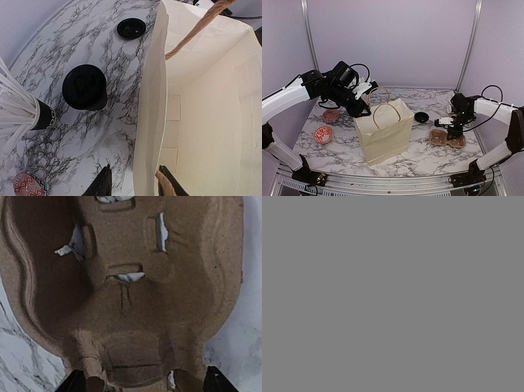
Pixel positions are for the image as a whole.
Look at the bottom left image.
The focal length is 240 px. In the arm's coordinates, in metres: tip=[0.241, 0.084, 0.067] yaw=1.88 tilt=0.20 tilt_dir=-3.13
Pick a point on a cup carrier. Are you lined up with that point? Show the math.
Cup carrier: at (120, 233)
Going straight down, the gripper lands at: (144, 374)
Error right in the picture: about -0.009 m
Error up in the picture: about 0.054 m
Picture right, in the arm's axes = (cos(yaw), sin(yaw)) = (cos(1.88), sin(1.88)) = (-0.304, 0.953)
Picture up, in the arm's axes = (-sin(yaw), cos(yaw)) = (-0.953, -0.304)
Move = error right * picture right + error up * picture up = -0.009 * (-0.304, 0.953) + 0.054 * (-0.953, -0.304) = (-0.049, -0.025) m
New position = tip + move = (0.241, 0.084) + (-0.049, -0.025) = (0.192, 0.059) m
Distance to move = sqrt((-0.049)^2 + (-0.025)^2) = 0.055 m
Lined up (within 0.02 m)? 0.055 >= 0.02, so no
